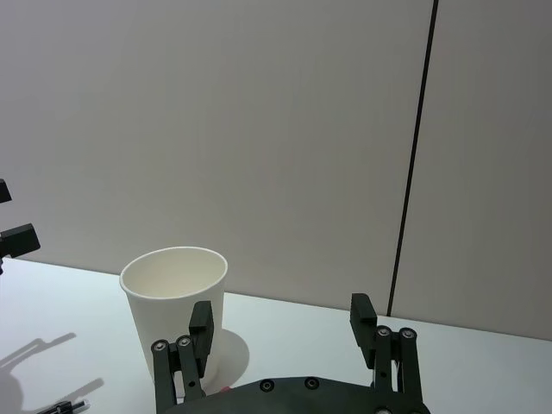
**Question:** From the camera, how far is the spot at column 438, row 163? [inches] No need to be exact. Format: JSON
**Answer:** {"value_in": 14}

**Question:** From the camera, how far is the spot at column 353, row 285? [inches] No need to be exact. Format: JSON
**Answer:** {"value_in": 17}

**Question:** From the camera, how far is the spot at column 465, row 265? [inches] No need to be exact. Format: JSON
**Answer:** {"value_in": 15}

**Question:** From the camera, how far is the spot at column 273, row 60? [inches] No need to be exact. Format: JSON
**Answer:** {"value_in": 14}

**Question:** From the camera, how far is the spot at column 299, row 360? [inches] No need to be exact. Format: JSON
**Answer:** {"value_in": 14}

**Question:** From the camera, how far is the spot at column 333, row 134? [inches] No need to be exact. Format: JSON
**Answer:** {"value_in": 14}

